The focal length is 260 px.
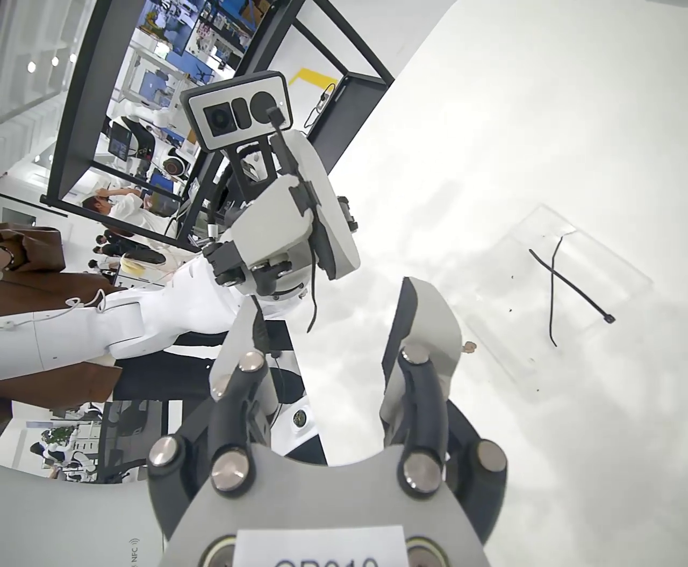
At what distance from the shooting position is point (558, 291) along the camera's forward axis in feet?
0.673

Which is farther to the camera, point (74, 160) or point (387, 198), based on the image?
point (74, 160)

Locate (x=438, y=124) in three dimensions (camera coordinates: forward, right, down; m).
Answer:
(0.340, 0.129, -0.200)

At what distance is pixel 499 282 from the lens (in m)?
0.240

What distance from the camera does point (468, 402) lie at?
23.3 cm

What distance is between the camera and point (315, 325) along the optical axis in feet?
1.380

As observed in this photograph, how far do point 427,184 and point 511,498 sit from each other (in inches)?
12.68

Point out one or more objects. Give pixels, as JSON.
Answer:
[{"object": "black zip tie", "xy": [314, 295]}, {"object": "clear sheet", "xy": [506, 321]}]

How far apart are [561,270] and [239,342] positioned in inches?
9.73

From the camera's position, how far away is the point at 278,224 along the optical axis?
0.320ft

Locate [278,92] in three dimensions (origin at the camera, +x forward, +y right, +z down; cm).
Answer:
(17.3, -4.3, -12.4)

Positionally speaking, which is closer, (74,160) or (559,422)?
(559,422)

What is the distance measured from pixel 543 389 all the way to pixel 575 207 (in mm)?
152

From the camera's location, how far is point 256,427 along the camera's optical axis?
0.070m

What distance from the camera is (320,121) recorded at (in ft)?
2.920

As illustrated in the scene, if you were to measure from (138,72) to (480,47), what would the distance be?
385.9 centimetres

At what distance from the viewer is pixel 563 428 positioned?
181mm

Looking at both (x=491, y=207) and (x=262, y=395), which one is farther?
(x=491, y=207)
